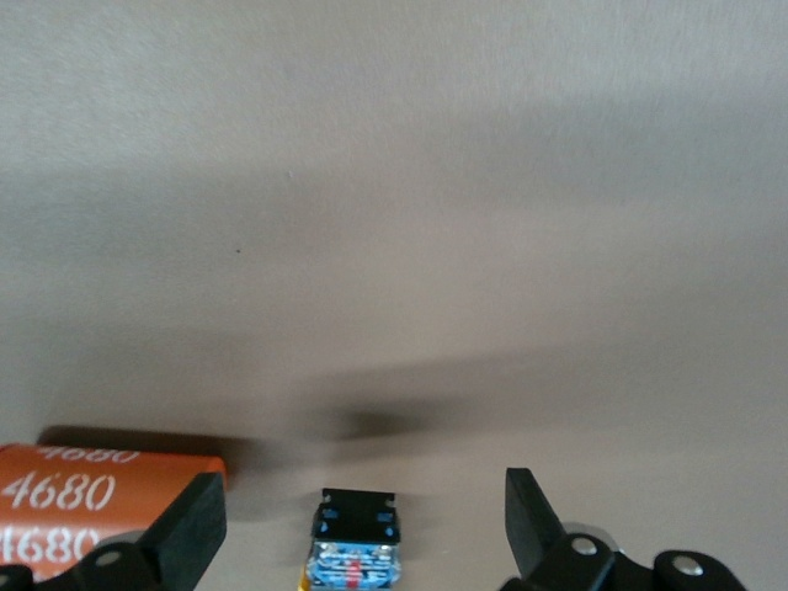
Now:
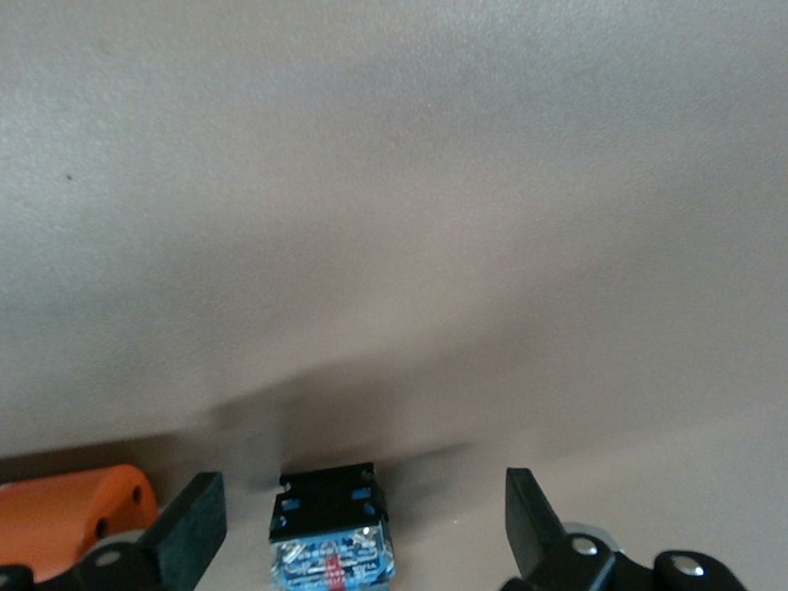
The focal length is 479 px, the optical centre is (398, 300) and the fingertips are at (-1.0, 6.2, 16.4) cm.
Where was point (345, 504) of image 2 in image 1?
[371, 523]
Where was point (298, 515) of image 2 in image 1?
[335, 523]
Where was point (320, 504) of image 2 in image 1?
[352, 518]
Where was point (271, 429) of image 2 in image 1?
[326, 451]
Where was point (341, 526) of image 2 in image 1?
[366, 539]
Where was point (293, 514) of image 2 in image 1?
[332, 521]
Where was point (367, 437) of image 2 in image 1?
[395, 474]
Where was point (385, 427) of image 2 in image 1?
[409, 467]
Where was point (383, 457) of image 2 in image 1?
[403, 491]
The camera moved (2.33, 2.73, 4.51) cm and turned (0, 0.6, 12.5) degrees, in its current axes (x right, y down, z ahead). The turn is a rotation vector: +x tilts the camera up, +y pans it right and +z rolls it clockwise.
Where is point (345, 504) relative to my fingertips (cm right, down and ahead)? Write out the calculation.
In image 1: (371, 523)
Lens distortion: small
Corrected for the turn = (371, 523) rotated by (0, -0.6, -12.5) degrees = (415, 524)
Parallax in x = 415 - 345 = 70 px
Pixels from centre = 415 - 398 = 17 px
Depth = (focal length · move right - pixels from centre · move ahead) / parallax = (479 · 2.33 - 17 · 4.51) / 70 = (1116.07 - 76.67) / 70 = 1039.4 / 70 = 14.8 cm
Right of the camera = (x - centre x) · depth / focal length = (345 - 398) · 14.8 / 479 = -1.6 cm
Down from the camera = (y - centre y) · depth / focal length = (504 - 300) · 14.8 / 479 = 6.3 cm
Offset = (right, down, depth) - fingertips = (-1.6, 6.3, 14.8) - (-1.0, 6.2, 16.4) = (-0.6, 0.1, -1.6) cm
If I closed now, would that point be between the fingertips? yes
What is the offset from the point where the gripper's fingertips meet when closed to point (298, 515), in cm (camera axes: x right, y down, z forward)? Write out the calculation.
In image 1: (335, 523)
Lens distortion: small
Corrected for the turn = (335, 523) rotated by (0, -0.6, -12.5) degrees = (380, 532)
Parallax in x = 380 - 298 = 82 px
Pixels from centre = 380 - 398 = -18 px
Depth = (focal length · move right - pixels from centre · move ahead) / parallax = (479 · 2.33 - (-18) · 4.51) / 82 = (1116.07 - (-81.18)) / 82 = 1197.25 / 82 = 14.6 cm
Right of the camera = (x - centre x) · depth / focal length = (298 - 398) · 14.6 / 479 = -3.0 cm
Down from the camera = (y - centre y) · depth / focal length = (515 - 300) · 14.6 / 479 = 6.6 cm
Offset = (right, down, depth) - fingertips = (-3.0, 6.6, 14.6) - (-1.0, 6.2, 16.4) = (-2.0, 0.4, -1.8) cm
If I closed now, would that point be between the fingertips? maybe
